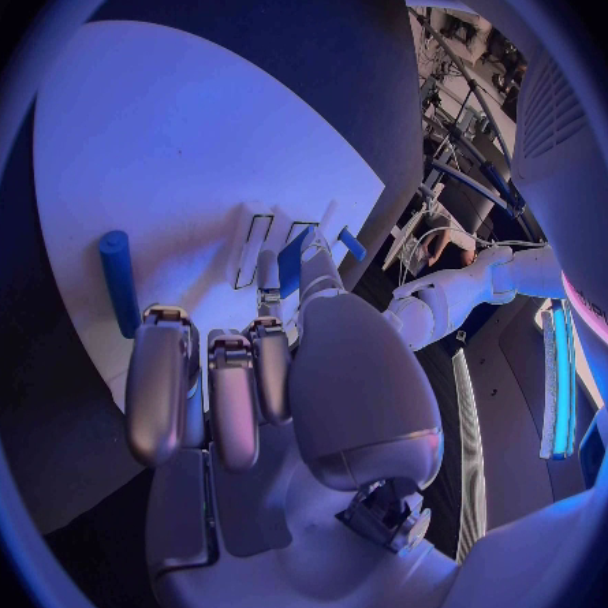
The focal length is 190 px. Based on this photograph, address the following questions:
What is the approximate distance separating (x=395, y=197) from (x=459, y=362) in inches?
122.80

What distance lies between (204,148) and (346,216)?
205 millimetres

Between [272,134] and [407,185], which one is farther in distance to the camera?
[407,185]

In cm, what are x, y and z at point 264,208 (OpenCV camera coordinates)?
(-2.8, -5.4, 12.1)

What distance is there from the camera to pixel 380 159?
0.699ft

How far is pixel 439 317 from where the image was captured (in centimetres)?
30.9

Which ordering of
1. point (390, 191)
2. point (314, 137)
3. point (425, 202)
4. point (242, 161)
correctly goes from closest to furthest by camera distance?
point (242, 161)
point (314, 137)
point (390, 191)
point (425, 202)

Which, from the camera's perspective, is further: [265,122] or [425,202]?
[425,202]

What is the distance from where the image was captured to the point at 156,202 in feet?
0.218

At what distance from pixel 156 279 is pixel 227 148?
0.073 metres

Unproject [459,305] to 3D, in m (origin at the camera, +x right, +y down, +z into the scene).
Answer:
(0.329, 0.000, 0.308)

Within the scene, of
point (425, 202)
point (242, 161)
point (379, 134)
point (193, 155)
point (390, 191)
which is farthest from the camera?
point (425, 202)

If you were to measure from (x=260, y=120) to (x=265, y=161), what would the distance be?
0.023 metres

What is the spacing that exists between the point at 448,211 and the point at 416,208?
310 mm

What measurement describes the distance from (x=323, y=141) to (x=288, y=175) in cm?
3.7

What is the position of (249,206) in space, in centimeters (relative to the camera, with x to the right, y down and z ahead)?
(-3.5, -5.1, 11.1)

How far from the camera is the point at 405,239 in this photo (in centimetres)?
142.3

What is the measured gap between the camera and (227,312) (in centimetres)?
17.3

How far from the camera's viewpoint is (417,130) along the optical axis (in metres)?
0.241

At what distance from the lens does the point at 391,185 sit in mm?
316

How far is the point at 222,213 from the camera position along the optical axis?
4.03 inches

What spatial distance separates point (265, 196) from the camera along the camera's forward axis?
0.120 meters

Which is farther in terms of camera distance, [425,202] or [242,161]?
[425,202]
